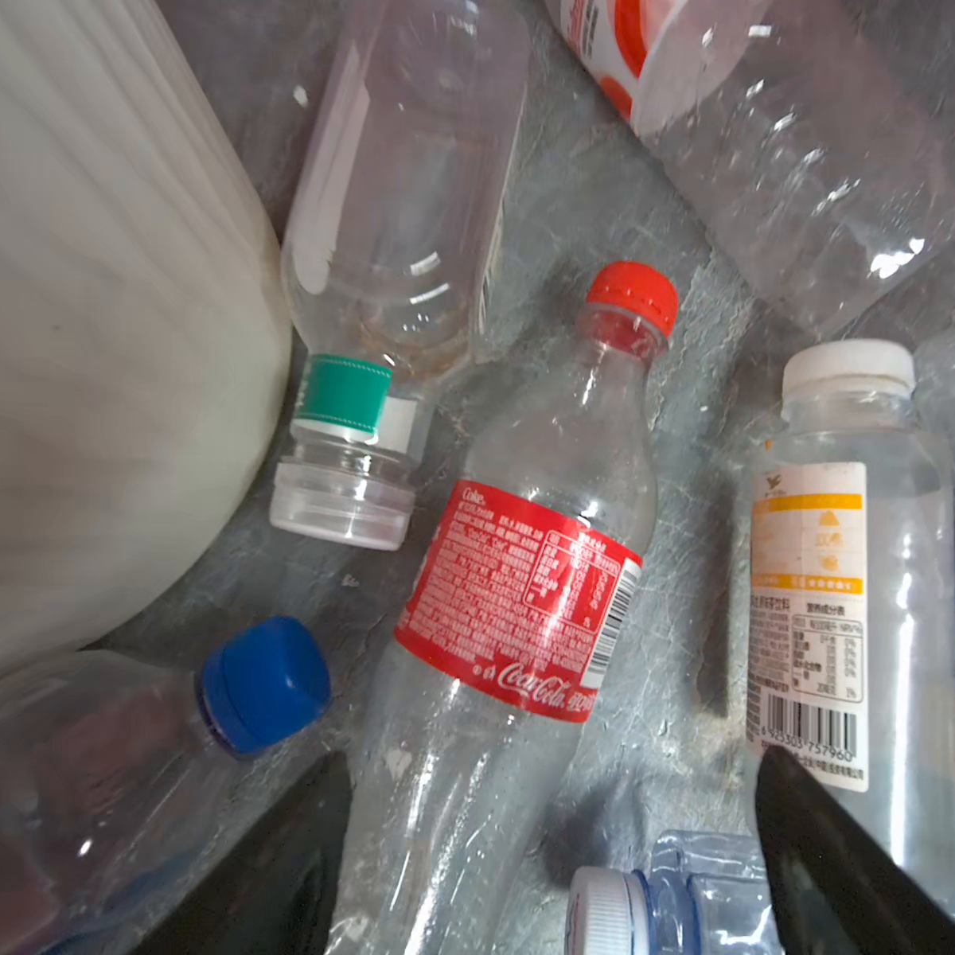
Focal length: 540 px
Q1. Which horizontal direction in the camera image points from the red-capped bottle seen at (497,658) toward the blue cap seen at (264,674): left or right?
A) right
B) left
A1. B

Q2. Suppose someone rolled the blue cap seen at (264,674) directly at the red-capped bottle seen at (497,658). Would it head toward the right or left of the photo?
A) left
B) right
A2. B

